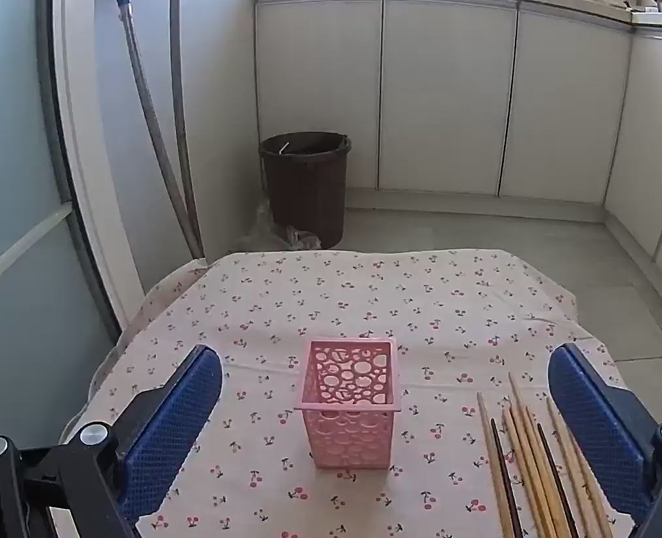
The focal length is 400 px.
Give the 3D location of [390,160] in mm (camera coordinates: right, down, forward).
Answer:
(185, -347, 1252)

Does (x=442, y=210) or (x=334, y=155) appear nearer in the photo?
(x=334, y=155)

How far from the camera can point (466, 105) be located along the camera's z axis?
110.6cm

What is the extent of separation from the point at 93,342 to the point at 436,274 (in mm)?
496

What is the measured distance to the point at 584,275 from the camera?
3.250 feet

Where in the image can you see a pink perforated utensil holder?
(350, 403)

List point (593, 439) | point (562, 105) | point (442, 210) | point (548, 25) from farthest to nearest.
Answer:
point (442, 210) > point (562, 105) > point (548, 25) > point (593, 439)

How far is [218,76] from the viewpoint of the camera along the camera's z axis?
0.949 meters

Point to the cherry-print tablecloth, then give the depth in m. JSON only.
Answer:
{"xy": [321, 295], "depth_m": 0.551}

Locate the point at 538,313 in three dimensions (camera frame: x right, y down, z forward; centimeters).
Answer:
(27.1, 6.3, 48.2)

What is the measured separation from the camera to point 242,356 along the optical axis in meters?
0.464

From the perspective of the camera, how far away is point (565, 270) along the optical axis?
40.27 inches

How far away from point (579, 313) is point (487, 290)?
1.699ft

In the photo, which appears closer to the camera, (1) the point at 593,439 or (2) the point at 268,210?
(1) the point at 593,439

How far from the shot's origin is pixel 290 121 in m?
1.240

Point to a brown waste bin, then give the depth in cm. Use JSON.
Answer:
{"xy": [304, 187], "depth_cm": 105.0}

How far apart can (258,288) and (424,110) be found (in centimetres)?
85.1

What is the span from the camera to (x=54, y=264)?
39.0 centimetres

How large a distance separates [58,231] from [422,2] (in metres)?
1.082

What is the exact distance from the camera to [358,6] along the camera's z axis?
100.4cm
